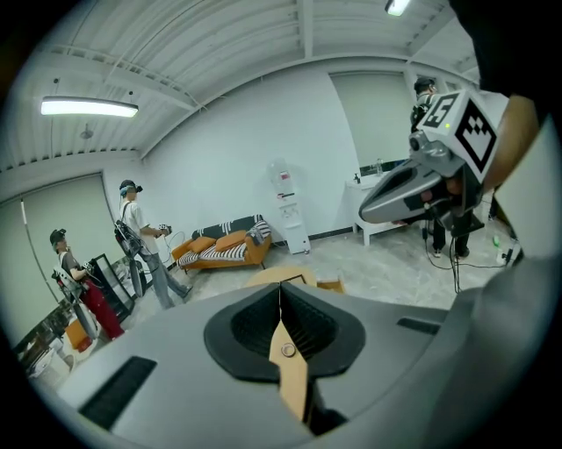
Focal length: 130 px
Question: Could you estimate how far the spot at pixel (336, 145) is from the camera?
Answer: 166 cm or so.

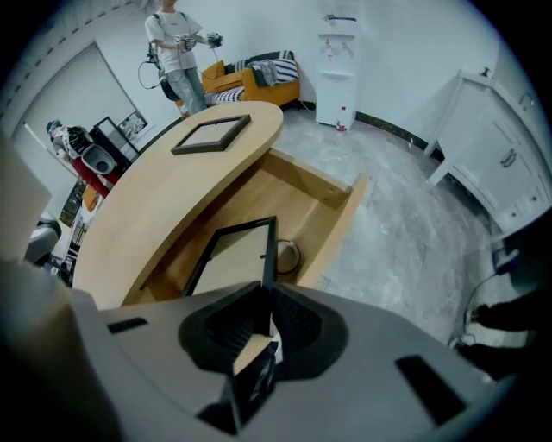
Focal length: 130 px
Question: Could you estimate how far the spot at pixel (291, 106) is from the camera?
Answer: 124 cm or so.

